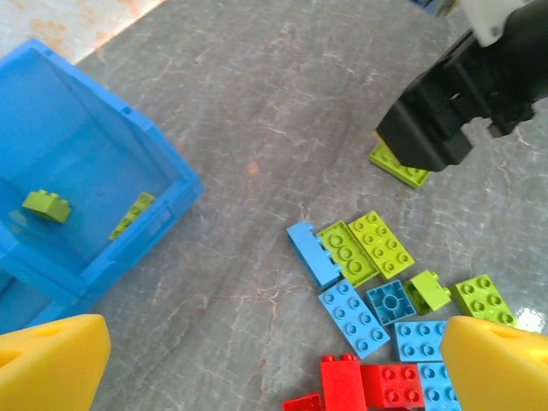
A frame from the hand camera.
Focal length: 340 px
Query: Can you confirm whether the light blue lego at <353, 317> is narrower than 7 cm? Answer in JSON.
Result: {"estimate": true}
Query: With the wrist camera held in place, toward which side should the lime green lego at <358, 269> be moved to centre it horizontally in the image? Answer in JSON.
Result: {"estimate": "left"}
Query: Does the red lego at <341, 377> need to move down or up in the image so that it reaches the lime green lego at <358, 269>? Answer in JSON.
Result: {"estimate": "up"}
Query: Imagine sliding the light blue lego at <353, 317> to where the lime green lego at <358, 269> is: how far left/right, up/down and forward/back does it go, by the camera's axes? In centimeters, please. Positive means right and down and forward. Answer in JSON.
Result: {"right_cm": 1.2, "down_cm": -3.7, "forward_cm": 2.9}
